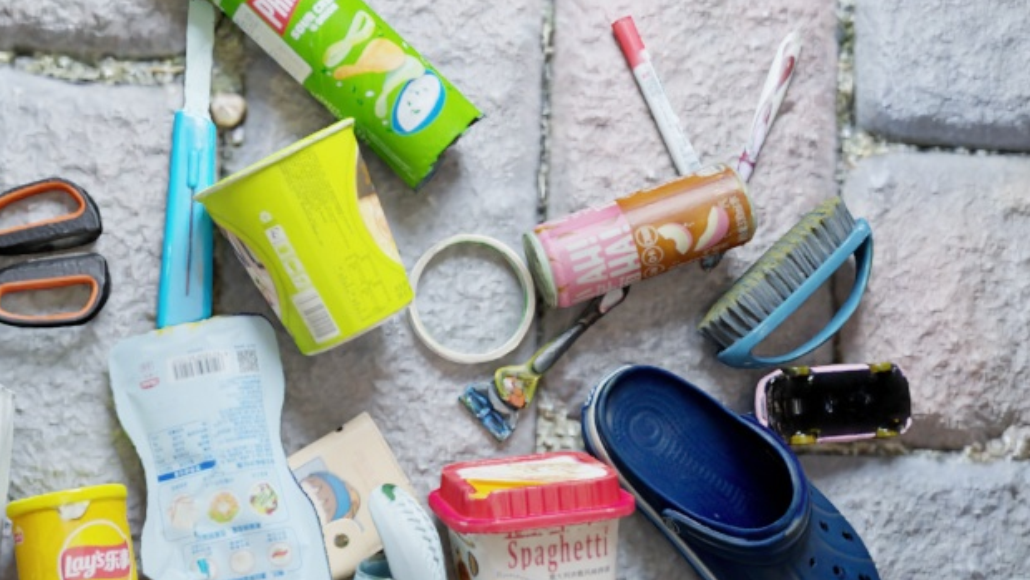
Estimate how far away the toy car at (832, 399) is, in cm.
104.2
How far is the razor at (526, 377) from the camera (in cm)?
101.5
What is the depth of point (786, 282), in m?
1.008
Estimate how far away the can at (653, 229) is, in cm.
100.9
